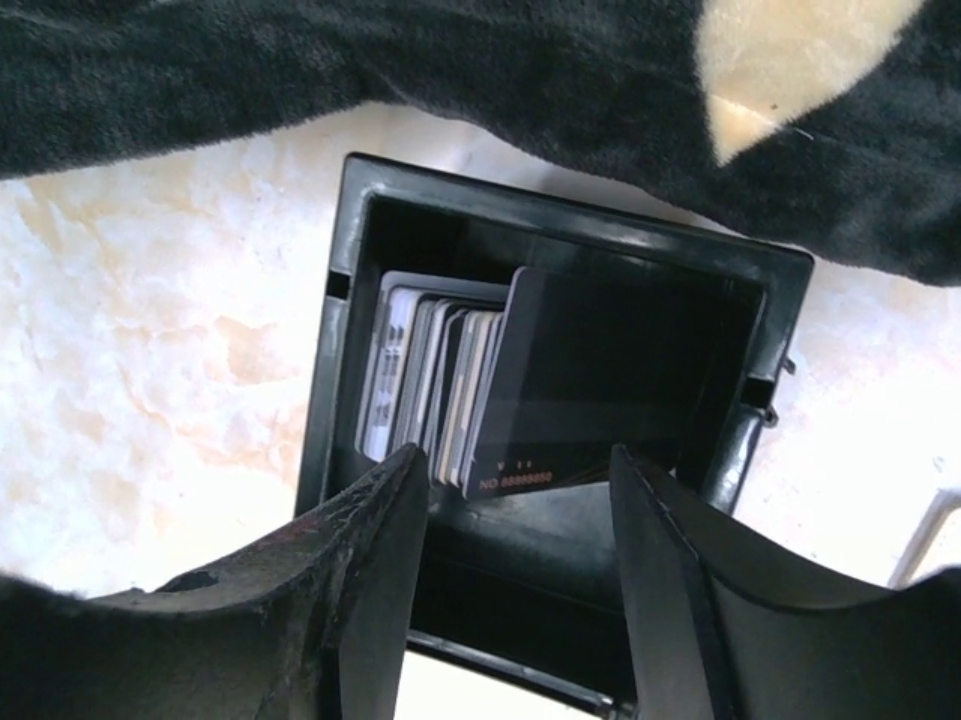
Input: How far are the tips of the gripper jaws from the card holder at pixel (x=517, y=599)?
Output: 132 mm.
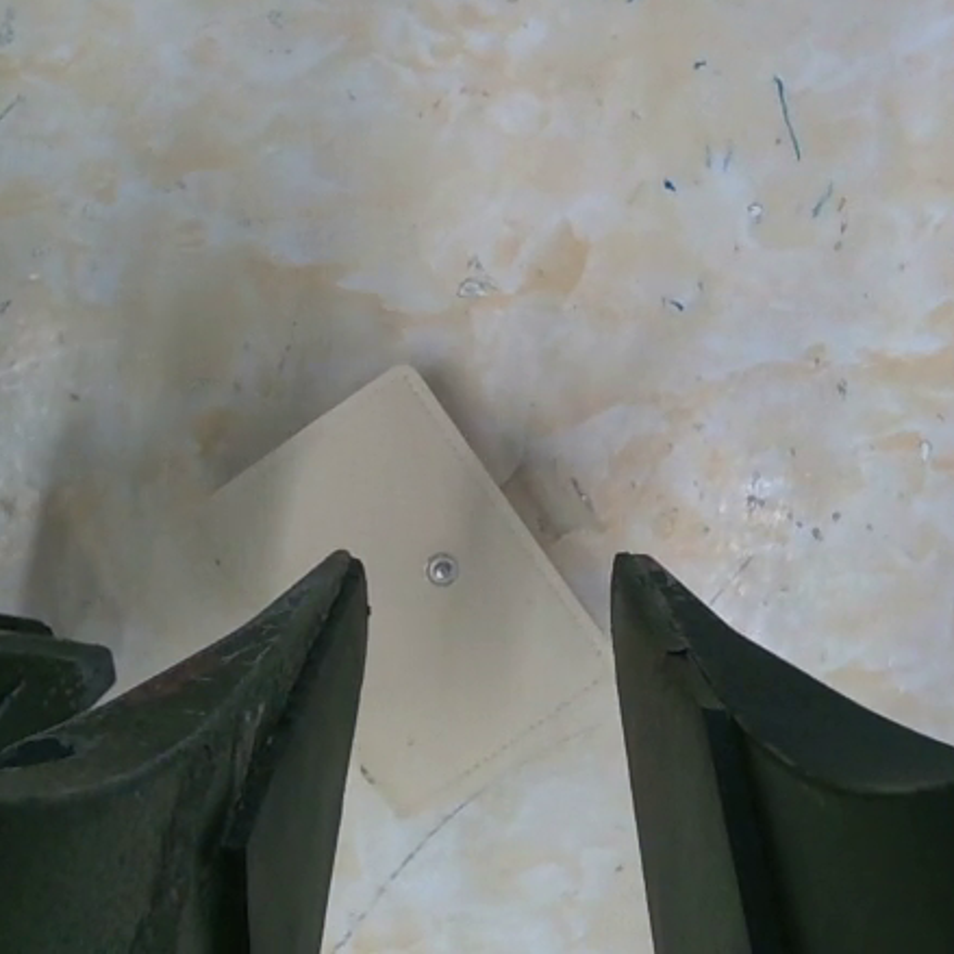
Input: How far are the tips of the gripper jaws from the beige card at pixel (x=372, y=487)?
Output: 120 mm.
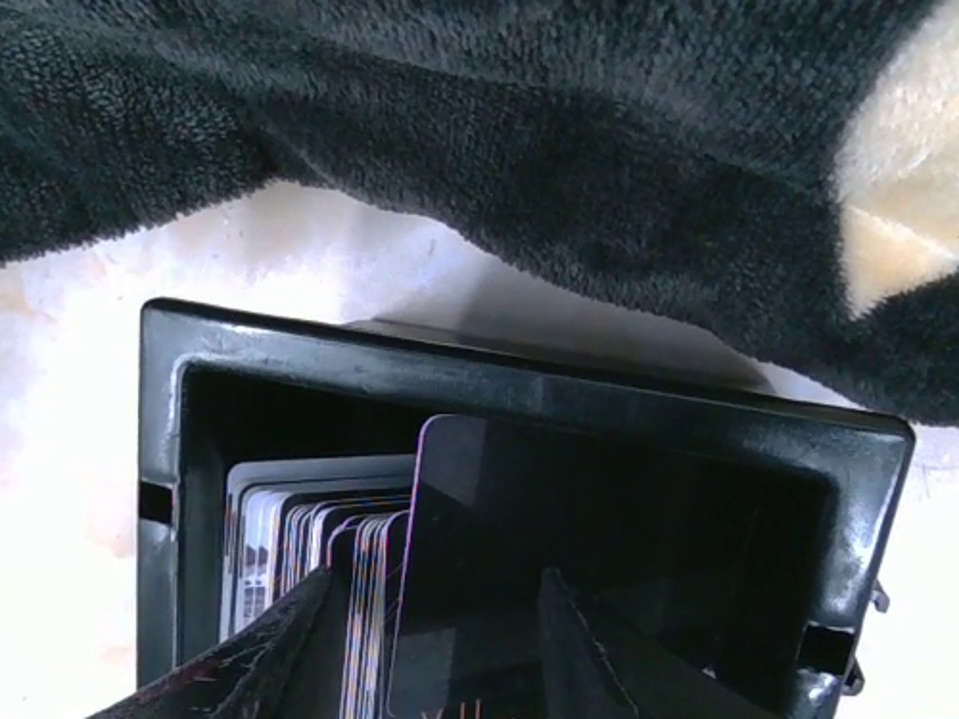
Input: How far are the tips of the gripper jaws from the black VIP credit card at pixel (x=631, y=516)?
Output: 35 mm.
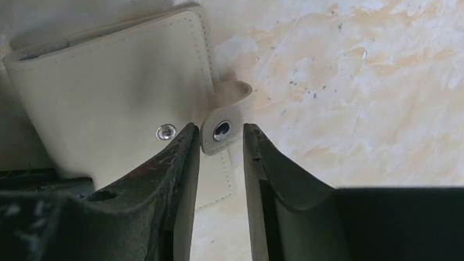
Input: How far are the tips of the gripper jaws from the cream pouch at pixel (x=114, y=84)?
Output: 49 mm.
